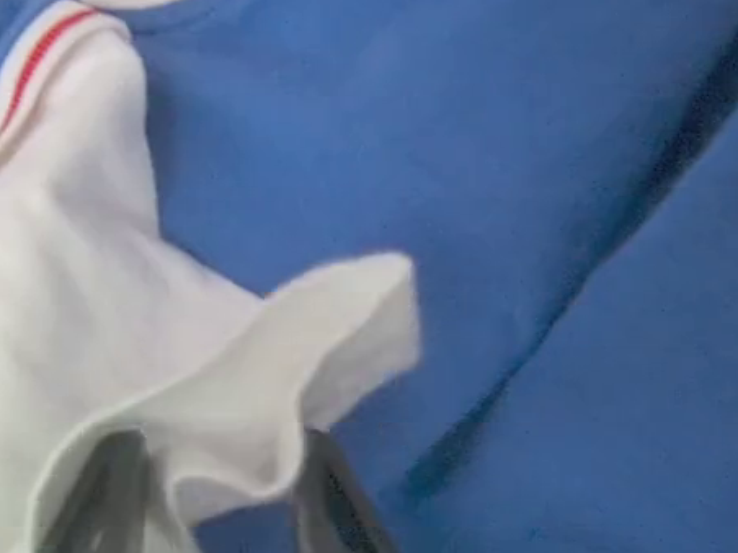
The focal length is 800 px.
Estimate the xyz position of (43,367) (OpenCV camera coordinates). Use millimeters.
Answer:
(-47, 13, 111)

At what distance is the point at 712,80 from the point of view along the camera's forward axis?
0.119 meters

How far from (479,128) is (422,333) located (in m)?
0.030

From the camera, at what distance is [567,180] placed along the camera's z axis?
11.5 centimetres

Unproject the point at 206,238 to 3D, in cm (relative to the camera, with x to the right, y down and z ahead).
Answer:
(-2.6, -0.6, 12.8)

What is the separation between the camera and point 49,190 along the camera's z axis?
0.122 m

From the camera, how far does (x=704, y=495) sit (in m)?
0.108

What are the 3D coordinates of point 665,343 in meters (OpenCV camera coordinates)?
(0.036, 0.009, 0.106)

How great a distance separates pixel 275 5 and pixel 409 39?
2.5cm

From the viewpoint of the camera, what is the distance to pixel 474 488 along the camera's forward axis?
11.1 cm

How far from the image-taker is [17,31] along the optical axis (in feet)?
0.477

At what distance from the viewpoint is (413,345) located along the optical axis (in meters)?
0.110

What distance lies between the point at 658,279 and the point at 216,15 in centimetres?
8.3

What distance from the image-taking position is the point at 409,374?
0.113m

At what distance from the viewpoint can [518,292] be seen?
4.45 inches
